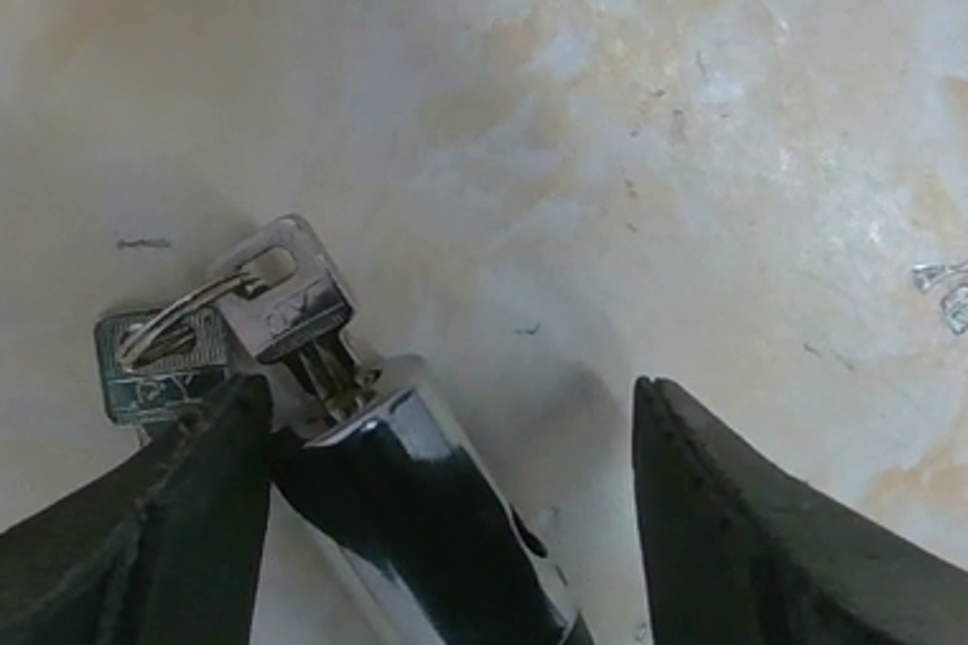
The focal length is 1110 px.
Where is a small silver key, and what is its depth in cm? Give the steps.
Position in the image: (159, 391)
Edge pixels: (99, 378), (230, 359)
Apparent size = √((230 − 99)² + (378 − 359)²) = 132 px
Real size ≈ 1.9 cm
Distance = focal length × real size / apparent size = 1110 × 1.9 / 132 = 16.0 cm
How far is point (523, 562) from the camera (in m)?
0.141
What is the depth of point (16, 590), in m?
0.079
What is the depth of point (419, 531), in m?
0.134
